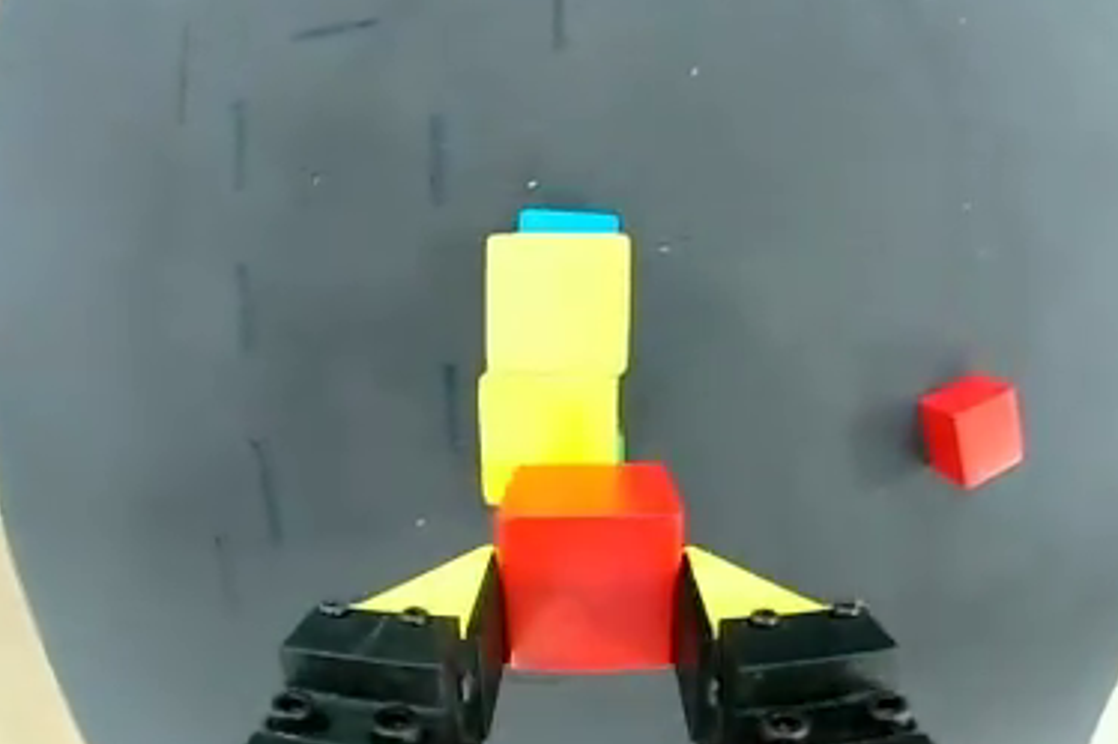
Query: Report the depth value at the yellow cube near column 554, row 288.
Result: 13.2 centimeters
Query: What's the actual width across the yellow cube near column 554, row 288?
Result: 3.0 centimeters
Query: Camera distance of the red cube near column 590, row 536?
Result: 10.2 centimeters
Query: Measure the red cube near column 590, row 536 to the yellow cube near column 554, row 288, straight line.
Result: 5.3 centimeters
